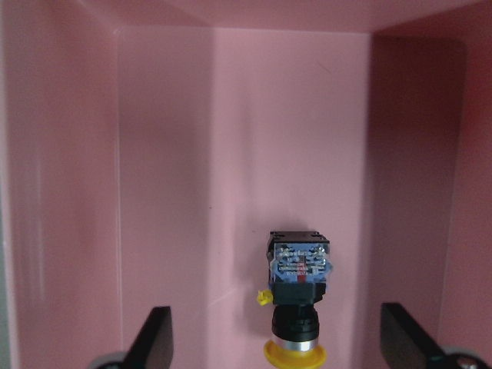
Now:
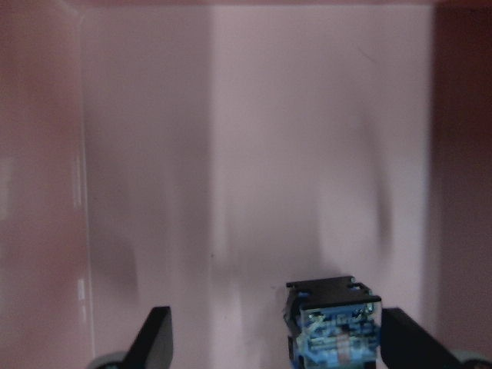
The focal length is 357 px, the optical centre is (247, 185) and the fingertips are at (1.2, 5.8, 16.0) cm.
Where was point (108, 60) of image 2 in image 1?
[137, 65]
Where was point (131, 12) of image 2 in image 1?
[156, 30]
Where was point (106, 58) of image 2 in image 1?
[136, 63]
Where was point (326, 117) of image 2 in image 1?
[295, 112]
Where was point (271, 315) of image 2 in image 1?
[258, 256]
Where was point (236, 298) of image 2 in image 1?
[228, 241]
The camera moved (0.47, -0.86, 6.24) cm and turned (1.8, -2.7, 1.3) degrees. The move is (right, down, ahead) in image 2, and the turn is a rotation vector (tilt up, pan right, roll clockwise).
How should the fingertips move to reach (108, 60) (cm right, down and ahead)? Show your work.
Match in image 1: (137, 65)
Lens distortion: small
Corrected for the turn = (137, 65) rotated by (-1.8, 2.7, -1.3) degrees = (154, 81)
Shift in x = 154 - 108 = 46 px
Pixels from centre = 154 - 247 = -93 px
Depth = (focal length · move right - pixels from centre · move ahead) / shift = (357 · 0.47 - (-93) · 6.24) / 46 = (167.79 - (-580.32)) / 46 = 748.11 / 46 = 16.3 cm
Right of the camera = (x - centre x) · depth / focal length = (108 - 247) · 16.3 / 357 = -6.3 cm
Down from the camera = (y - centre y) · depth / focal length = (60 - 185) · 16.3 / 357 = -5.7 cm
Offset = (right, down, depth) - fingertips = (-6.3, -5.7, 16.3) - (1.2, 5.8, 16.0) = (-7.5, -11.5, 0.3) cm
Between the fingers? no
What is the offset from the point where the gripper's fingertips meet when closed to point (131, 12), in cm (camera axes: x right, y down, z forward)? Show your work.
Match in image 1: (156, 30)
Lens distortion: small
Corrected for the turn = (156, 30) rotated by (-1.8, 2.7, -1.3) degrees = (171, 47)
Shift in x = 171 - 131 = 40 px
Pixels from centre = 171 - 247 = -76 px
Depth = (focal length · move right - pixels from centre · move ahead) / shift = (357 · 0.47 - (-76) · 6.24) / 40 = (167.79 - (-474.24)) / 40 = 642.03 / 40 = 16.1 cm
Right of the camera = (x - centre x) · depth / focal length = (131 - 247) · 16.1 / 357 = -5.2 cm
Down from the camera = (y - centre y) · depth / focal length = (12 - 185) · 16.1 / 357 = -7.8 cm
Offset = (right, down, depth) - fingertips = (-5.2, -7.8, 16.1) - (1.2, 5.8, 16.0) = (-6.4, -13.6, 0.1) cm
Between the fingers? no
